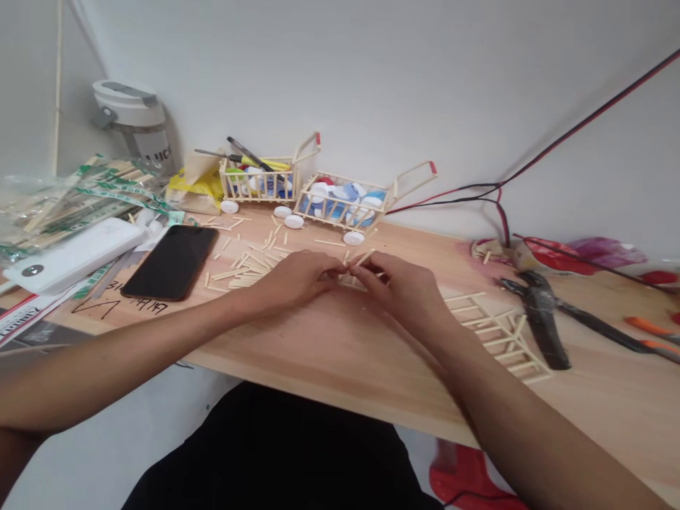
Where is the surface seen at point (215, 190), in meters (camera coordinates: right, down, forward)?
(-0.221, -0.155, 0.361)

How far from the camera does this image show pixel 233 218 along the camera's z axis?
0.361 m

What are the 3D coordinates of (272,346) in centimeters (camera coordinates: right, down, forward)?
(-7.5, 13.4, 23.9)

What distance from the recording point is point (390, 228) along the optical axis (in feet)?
1.547

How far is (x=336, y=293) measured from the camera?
0.324 metres

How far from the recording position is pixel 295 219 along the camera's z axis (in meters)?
0.366

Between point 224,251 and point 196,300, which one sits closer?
point 196,300

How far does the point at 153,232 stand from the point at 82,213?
90 mm

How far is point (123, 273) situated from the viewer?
0.231 metres

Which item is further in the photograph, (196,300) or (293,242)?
(293,242)

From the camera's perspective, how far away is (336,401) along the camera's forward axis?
0.739 ft

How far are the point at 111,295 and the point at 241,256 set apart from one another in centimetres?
17.4

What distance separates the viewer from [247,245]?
0.329m

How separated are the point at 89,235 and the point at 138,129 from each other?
26.2 centimetres

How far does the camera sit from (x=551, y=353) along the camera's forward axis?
0.352 m

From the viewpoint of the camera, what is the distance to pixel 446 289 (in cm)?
39.0

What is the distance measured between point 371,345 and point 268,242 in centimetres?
23.1

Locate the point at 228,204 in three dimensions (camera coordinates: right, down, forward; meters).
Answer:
(-0.190, -0.117, 0.353)

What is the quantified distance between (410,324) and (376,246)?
207 mm

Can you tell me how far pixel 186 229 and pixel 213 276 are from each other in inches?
4.86
